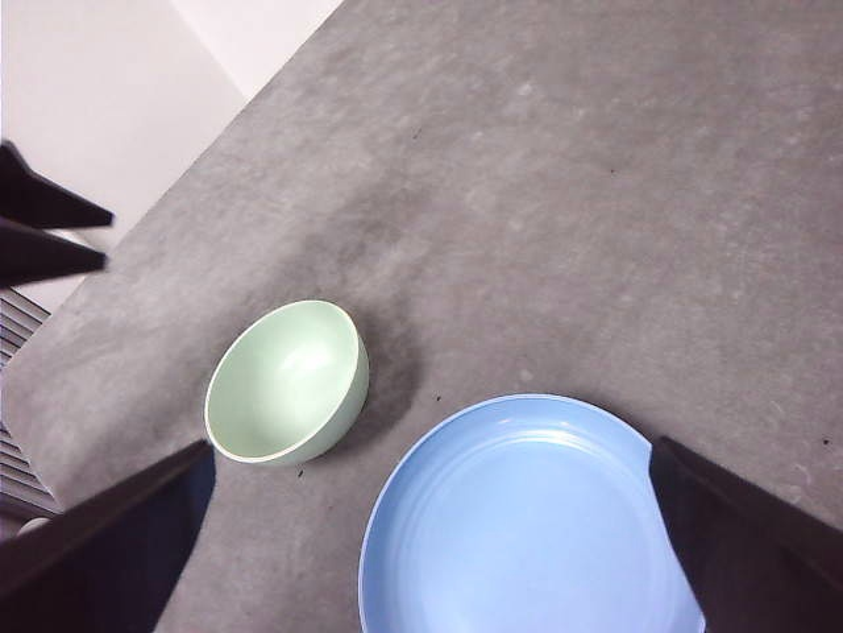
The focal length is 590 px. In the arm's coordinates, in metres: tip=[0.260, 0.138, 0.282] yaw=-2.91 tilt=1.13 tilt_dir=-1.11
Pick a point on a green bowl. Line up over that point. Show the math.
Green bowl: pixel (287, 388)
Going straight down, the gripper lands: below the image
Offset right in the image ≈ -0.245 m
Offset up in the image ≈ 0.222 m
Image right, in the arm's axes = (cos(yaw), sin(yaw)) = (cos(-2.91), sin(-2.91)) = (-0.973, -0.230)
Image up, in the arm's axes = (-sin(yaw), cos(yaw)) = (0.230, -0.973)
Move = offset right · image right + offset up · image up = -0.245 · (-0.973, -0.230) + 0.222 · (0.230, -0.973) = (0.289, -0.160) m
New position = tip + move = (0.260, 0.138) + (0.289, -0.160) = (0.549, -0.022) m
Length of the move = √(0.289² + (-0.160)²) = 0.330 m
Lined up before the move (within 0.02 m)? 0.330 ≥ 0.02, so no
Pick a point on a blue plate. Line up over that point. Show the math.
Blue plate: pixel (516, 521)
Going straight down, the gripper lands: below the image
Offset right in the image ≈ -0.057 m
Offset up in the image ≈ 0.083 m
Image right, in the arm's axes = (cos(yaw), sin(yaw)) = (cos(-2.91), sin(-2.91)) = (-0.973, -0.230)
Image up, in the arm's axes = (-sin(yaw), cos(yaw)) = (0.230, -0.973)
Move = offset right · image right + offset up · image up = -0.057 · (-0.973, -0.230) + 0.083 · (0.230, -0.973) = (0.075, -0.068) m
New position = tip + move = (0.260, 0.138) + (0.075, -0.068) = (0.335, 0.070) m
Length of the move = √(0.075² + (-0.068)²) = 0.101 m
Lined up before the move (within 0.02 m)? 0.101 ≥ 0.02, so no
